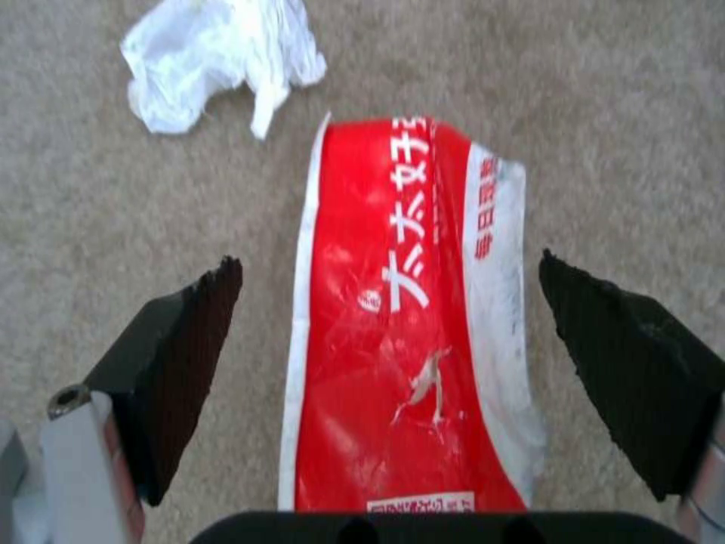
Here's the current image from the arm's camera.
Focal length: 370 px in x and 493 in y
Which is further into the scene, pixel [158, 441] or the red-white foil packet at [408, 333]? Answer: the red-white foil packet at [408, 333]
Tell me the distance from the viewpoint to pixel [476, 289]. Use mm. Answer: 122 mm
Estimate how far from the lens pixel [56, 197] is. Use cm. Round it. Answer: 19 cm
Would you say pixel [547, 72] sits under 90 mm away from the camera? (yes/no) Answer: no
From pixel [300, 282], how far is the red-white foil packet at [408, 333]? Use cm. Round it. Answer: 5 cm
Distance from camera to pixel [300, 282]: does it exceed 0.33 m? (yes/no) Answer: no
